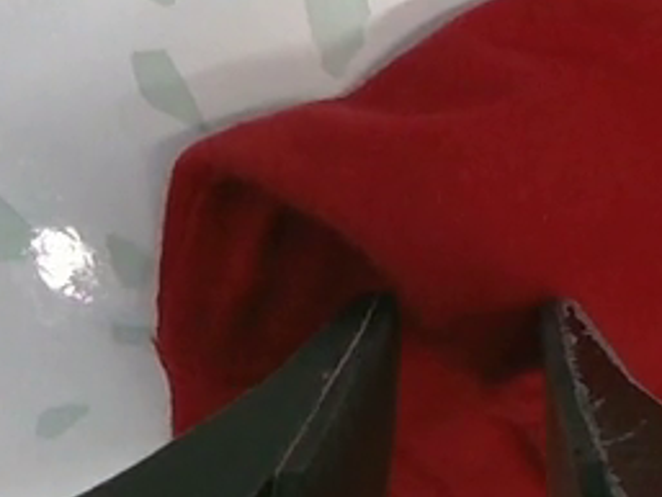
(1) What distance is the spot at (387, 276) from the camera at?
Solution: ~15.7 cm
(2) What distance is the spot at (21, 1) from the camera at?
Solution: ~14.7 cm
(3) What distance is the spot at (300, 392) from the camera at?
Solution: ~10.6 cm
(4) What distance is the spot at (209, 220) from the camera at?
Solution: ~15.6 cm
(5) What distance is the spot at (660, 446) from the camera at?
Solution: ~8.8 cm
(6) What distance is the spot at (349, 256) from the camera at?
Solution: ~15.9 cm
